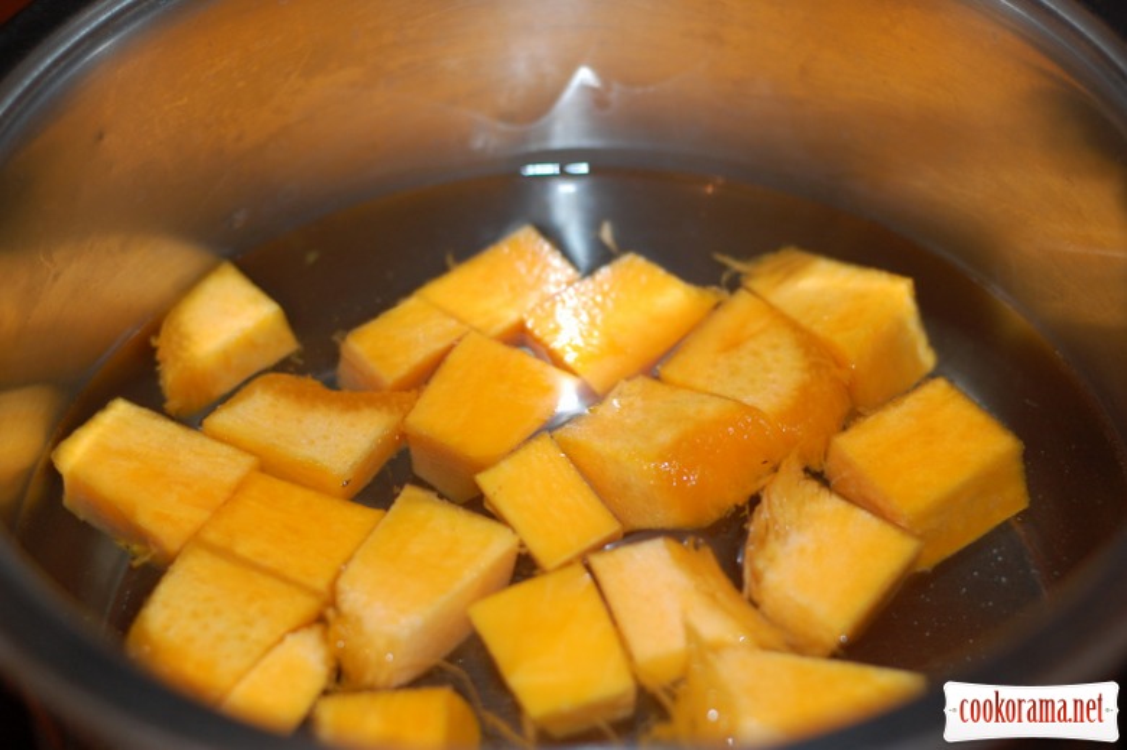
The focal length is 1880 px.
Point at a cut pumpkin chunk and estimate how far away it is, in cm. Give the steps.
Position in the image: (671, 454)
Edge pixels: (555, 440), (778, 460)
Apparent size = √((778 - 555)² + (460 - 440)²) = 224 px
Real size ≈ 4.2 cm
Distance = focal length · real size / apparent size = 1880 · 4.2 / 224 = 35.2 cm
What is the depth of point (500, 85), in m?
0.414
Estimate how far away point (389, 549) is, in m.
0.337
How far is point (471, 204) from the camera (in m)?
0.416
